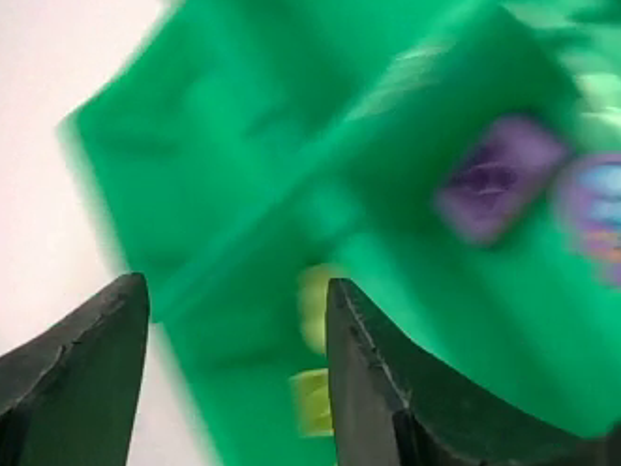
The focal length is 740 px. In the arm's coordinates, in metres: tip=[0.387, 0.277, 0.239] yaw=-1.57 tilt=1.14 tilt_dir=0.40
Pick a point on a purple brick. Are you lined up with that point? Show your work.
Purple brick: at (505, 170)
Spot straight below the gripper: (584, 287)
Offset right in the picture ≈ -0.023 m
Offset up in the picture ≈ 0.050 m
Picture right, in the arm's axes = (cos(yaw), sin(yaw)) = (cos(-1.57), sin(-1.57)) = (0.001, -1.000)
Picture up, in the arm's axes = (-sin(yaw), cos(yaw)) = (1.000, 0.001)
Move = offset right × picture right + offset up × picture up = -0.023 × (0.001, -1.000) + 0.050 × (1.000, 0.001) = (0.050, 0.023) m
Target = tip + move = (0.387, 0.277) + (0.050, 0.023) = (0.437, 0.300) m
Length of the move = √(0.050² + 0.023²) = 0.055 m
Lined up (within 0.02 m)? 0.055 ≥ 0.02, so no
